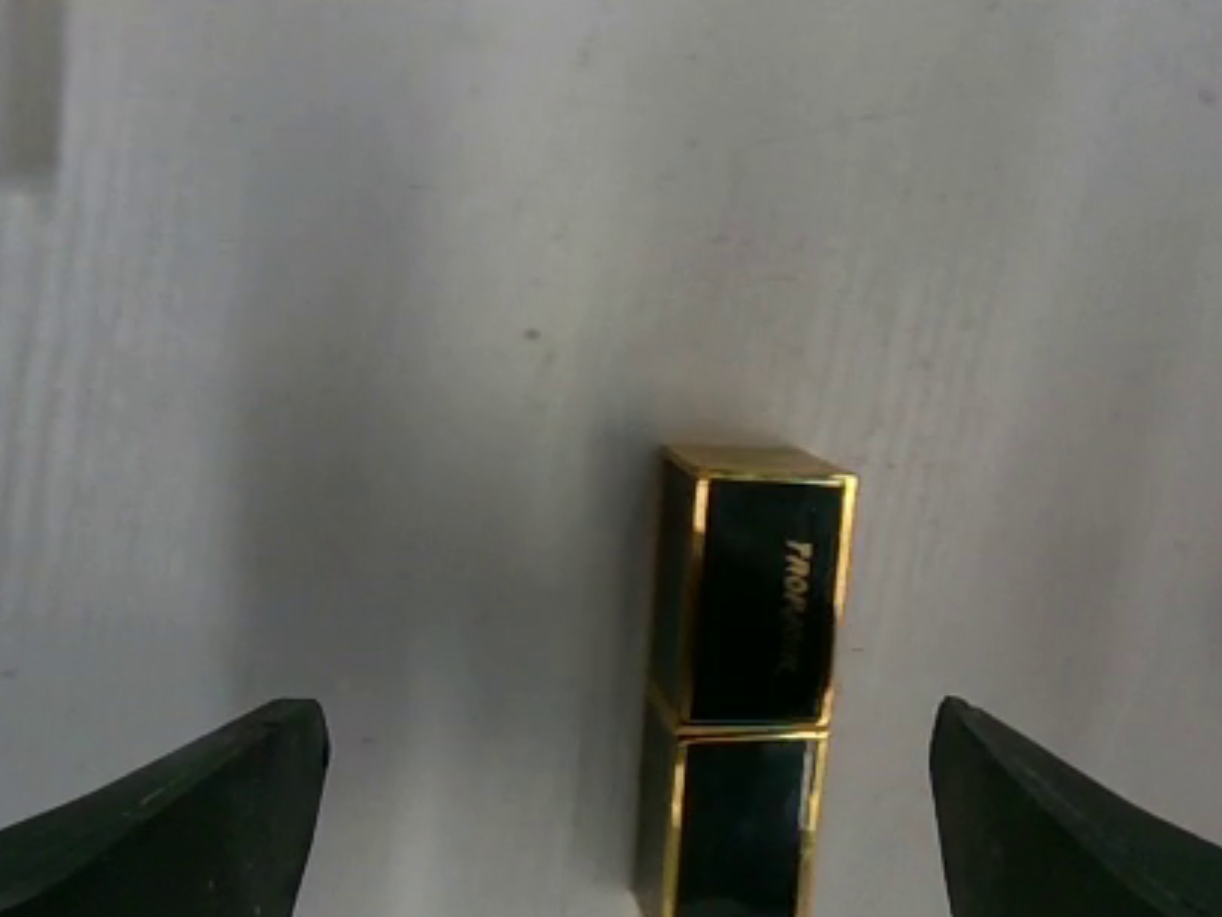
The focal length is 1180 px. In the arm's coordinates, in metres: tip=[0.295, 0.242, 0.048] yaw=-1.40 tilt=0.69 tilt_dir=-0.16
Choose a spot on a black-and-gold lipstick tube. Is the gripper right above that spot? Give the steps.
Black-and-gold lipstick tube: pixel (748, 706)
Spot straight below the gripper: (579, 658)
Error right in the image ≈ 0.019 m
Error up in the image ≈ -0.001 m
Image right, in the arm's axes = (cos(yaw), sin(yaw)) = (cos(-1.40), sin(-1.40)) = (0.170, -0.985)
Image up, in the arm's axes = (-sin(yaw), cos(yaw)) = (0.985, 0.170)
Move = error right × image right + error up × image up = 0.019 × (0.170, -0.985) + (-0.001) × (0.985, 0.170) = (0.002, -0.019) m
New position = tip + move = (0.295, 0.242) + (0.002, -0.019) = (0.297, 0.223) m
Distance to move = √(0.002² + (-0.019)²) = 0.019 m
Lined up (within 0.02 m)? 0.019 < 0.02, so yes
